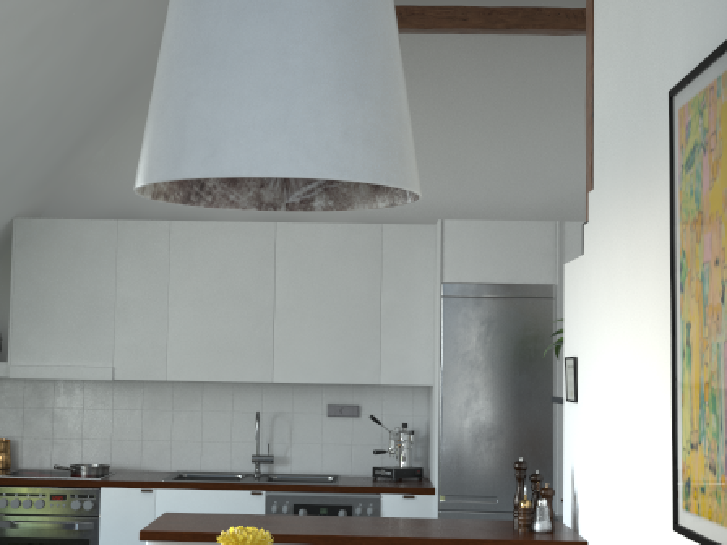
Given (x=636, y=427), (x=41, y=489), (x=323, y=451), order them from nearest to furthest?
(x=636, y=427) < (x=41, y=489) < (x=323, y=451)

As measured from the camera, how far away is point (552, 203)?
8598mm

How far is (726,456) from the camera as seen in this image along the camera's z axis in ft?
10.9

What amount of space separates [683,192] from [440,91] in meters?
4.96

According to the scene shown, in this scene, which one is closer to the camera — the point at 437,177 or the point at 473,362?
the point at 473,362

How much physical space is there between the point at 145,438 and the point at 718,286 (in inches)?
220

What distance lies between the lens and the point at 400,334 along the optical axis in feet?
26.5

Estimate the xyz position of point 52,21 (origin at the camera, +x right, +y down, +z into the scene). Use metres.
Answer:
(-1.38, -1.12, 6.34)

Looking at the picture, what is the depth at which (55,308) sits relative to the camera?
8.08 meters

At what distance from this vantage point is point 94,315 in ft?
26.5

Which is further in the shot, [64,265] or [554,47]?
[554,47]

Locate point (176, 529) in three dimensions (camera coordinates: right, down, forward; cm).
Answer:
(-71, 98, 547)

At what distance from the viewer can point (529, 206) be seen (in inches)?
339

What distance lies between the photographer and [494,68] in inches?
341

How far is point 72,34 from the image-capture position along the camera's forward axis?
21.9ft

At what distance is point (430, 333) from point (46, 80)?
259 centimetres

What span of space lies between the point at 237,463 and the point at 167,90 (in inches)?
213

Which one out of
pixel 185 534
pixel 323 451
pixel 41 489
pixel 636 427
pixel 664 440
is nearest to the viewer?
pixel 664 440

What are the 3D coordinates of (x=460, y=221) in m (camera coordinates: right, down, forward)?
(0.52, -0.28, 7.83)

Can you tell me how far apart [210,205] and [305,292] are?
4342 millimetres

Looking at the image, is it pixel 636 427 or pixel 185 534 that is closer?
pixel 636 427

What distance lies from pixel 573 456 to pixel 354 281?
2.55 m

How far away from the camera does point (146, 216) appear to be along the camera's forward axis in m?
8.58
